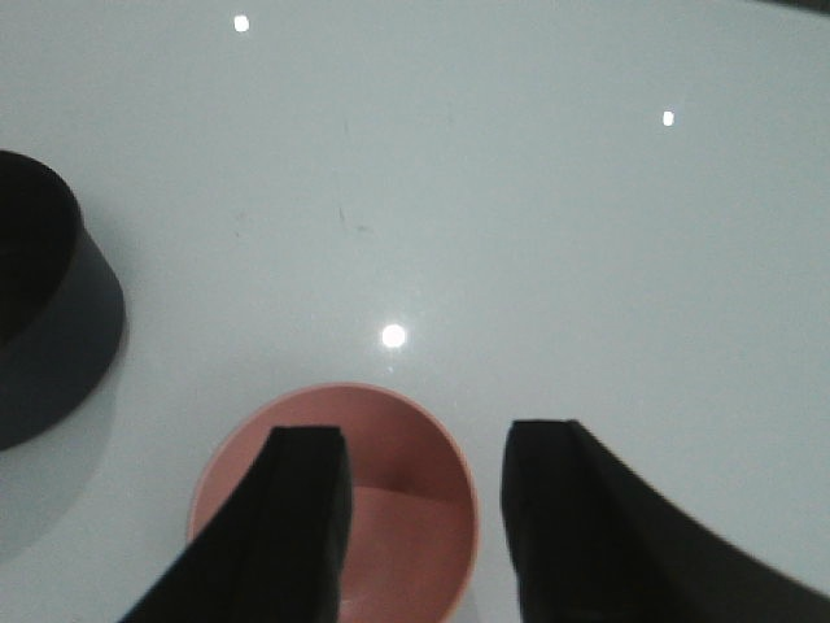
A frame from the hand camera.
Operator: In the picture from the camera on the wrist, what's the up/down difference between the bowl located at (x=413, y=539) and the gripper's direction line (centimetres)?
Robot: down 16.4
Operator: how far do I still have to push forward to be even with the bowl located at (x=413, y=539)
Measure in centimetres. Number only.
Robot: 16.9
Operator: how far is the bowl located at (x=413, y=539) off the gripper centerline, left or right (centimetres)?
Robot: left 0.3
